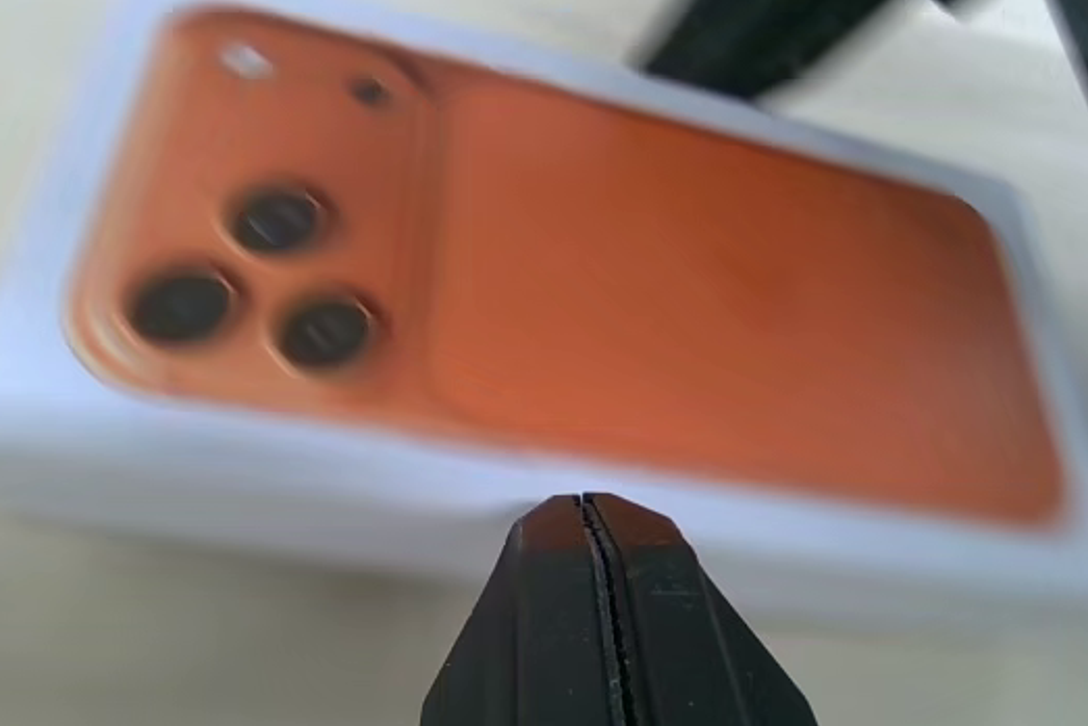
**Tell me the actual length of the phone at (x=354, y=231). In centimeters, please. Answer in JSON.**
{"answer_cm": 14.1}

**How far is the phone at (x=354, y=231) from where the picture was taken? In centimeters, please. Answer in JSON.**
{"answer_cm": 11.1}

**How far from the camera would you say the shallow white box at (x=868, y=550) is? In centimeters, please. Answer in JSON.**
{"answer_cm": 10.4}

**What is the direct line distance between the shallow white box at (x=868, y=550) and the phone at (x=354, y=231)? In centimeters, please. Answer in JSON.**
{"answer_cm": 7.9}

